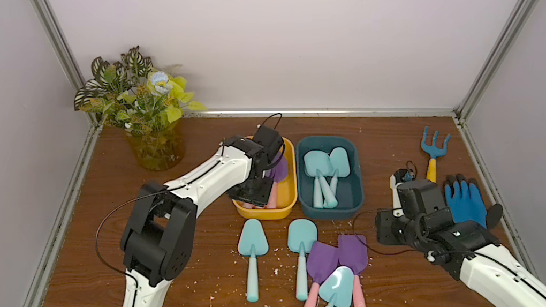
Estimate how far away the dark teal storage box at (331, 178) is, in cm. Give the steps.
Physical size ≈ 23.9 cm
Endpoints: (331, 135), (331, 221)
Size in the image = 221 - 135 = 86 px
Focal length ≈ 390 px
Distance = focal length · physical size / size in the image = 390 · 23.9 / 86 = 108.4 cm
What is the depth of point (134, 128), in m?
0.979
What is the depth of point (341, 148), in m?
1.094
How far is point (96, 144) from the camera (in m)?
1.184
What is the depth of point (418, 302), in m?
0.860
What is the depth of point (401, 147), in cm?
114.9
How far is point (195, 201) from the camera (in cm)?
57.6
